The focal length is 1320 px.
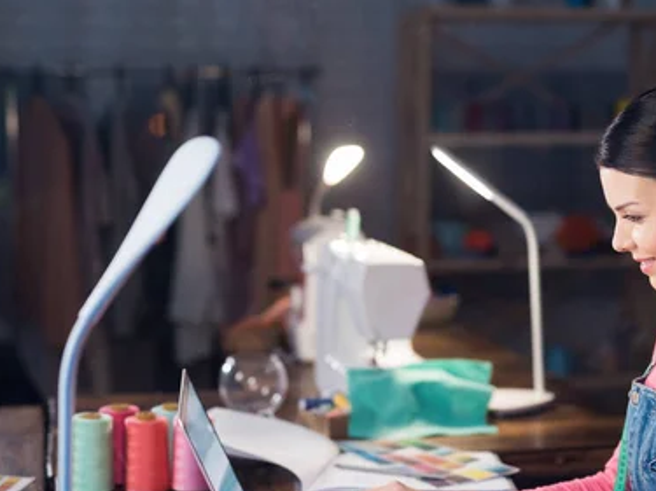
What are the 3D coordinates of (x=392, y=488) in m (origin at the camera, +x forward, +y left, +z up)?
(1.76, -0.09, -0.32)

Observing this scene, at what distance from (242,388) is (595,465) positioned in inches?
26.8

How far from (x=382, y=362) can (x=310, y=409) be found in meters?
0.27

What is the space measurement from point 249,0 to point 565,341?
6.25 ft

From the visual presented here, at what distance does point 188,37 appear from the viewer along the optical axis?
521 cm

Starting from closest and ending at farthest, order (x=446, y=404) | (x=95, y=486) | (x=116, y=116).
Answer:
(x=95, y=486)
(x=446, y=404)
(x=116, y=116)

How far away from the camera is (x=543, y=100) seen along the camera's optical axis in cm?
537

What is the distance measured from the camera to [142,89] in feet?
17.0

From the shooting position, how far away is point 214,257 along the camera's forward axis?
5.00m

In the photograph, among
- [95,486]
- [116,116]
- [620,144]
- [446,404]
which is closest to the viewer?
[620,144]

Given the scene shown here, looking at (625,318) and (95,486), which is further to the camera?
(625,318)

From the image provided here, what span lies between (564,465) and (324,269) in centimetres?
79

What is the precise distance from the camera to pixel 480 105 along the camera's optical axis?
5033 mm

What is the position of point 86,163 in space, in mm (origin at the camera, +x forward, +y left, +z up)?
(4950, 901, 307)

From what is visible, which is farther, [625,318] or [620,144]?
[625,318]

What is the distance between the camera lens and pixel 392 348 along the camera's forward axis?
111 inches

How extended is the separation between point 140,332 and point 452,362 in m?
2.76

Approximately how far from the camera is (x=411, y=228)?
4999 millimetres

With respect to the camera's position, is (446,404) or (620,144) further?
(446,404)

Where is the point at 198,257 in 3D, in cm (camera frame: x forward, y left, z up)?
(496, 48, -5)

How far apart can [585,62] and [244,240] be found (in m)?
1.59

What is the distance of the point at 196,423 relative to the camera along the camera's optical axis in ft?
5.59

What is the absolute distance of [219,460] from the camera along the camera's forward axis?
1.71 m
